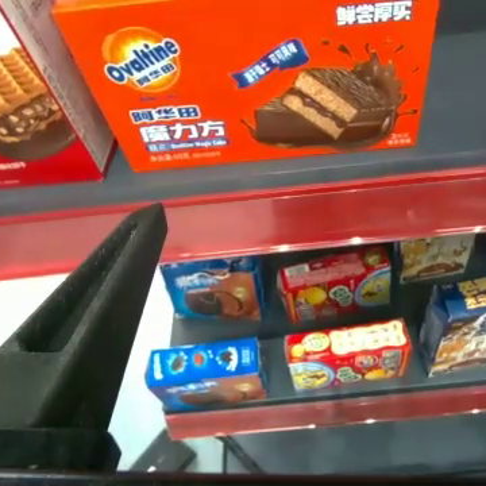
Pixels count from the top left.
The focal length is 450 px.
Question: After spinning the image a full circle, would the cookie box at (348,355) lie left or right of centre?
1: left
2: right
Answer: 2

Question: Splitting the image down the middle and listing items per half, on which half's list, right or left, does the cookie box at (348,355) not appear?
1: left
2: right
Answer: 1

